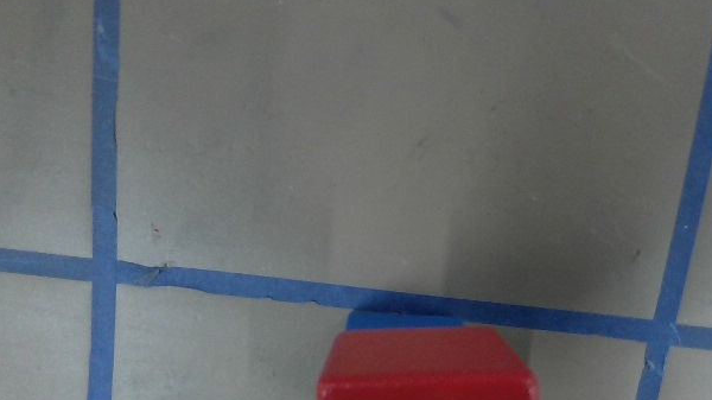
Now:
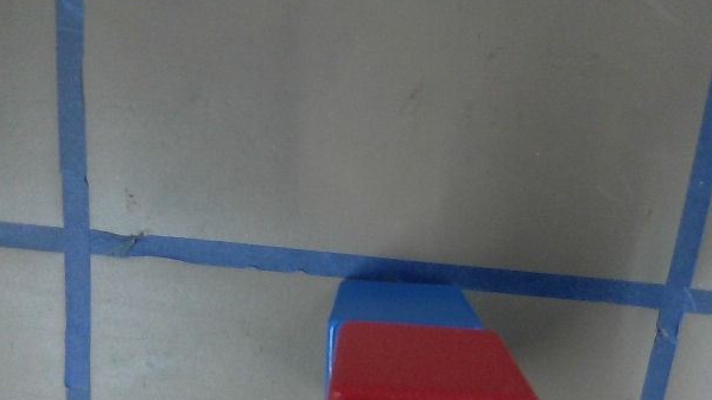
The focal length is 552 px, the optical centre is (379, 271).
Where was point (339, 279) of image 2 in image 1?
[349, 310]
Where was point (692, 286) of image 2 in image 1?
[677, 322]
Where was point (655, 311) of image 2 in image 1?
[643, 344]
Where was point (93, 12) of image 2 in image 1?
[127, 62]
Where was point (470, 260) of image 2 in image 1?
[471, 294]
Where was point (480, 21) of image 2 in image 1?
[482, 77]
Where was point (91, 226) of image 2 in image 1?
[119, 257]
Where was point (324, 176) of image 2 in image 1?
[337, 215]
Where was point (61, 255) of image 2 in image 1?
[89, 284]
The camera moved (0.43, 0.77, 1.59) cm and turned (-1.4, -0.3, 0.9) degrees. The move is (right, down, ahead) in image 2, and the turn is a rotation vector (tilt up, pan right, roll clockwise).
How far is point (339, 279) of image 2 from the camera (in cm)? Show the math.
Match in image 1: (349, 310)
Lens distortion: small
Without the rotation = (349, 310) rotated by (1.4, 0.3, -0.9) degrees = (352, 297)
Disparity in y = 297 - 279 = 18 px
Pixels from centre = 297 - 271 = 26 px
Depth = (focal length * move down - pixels from centre * move ahead) / disparity = (552 * 0.77 - 26 * 1.59) / 18 = (425.04 - 41.34) / 18 = 383.7 / 18 = 21.3 cm
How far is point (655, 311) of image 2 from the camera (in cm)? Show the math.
Match in image 1: (643, 344)
Lens distortion: small
Without the rotation = (643, 344) rotated by (1.4, 0.3, -0.9) degrees = (647, 326)
Disparity in y = 326 - 311 = 15 px
Pixels from centre = 326 - 271 = 55 px
Depth = (focal length * move down - pixels from centre * move ahead) / disparity = (552 * 0.77 - 55 * 1.59) / 15 = (425.04 - 87.45) / 15 = 337.59 / 15 = 22.5 cm
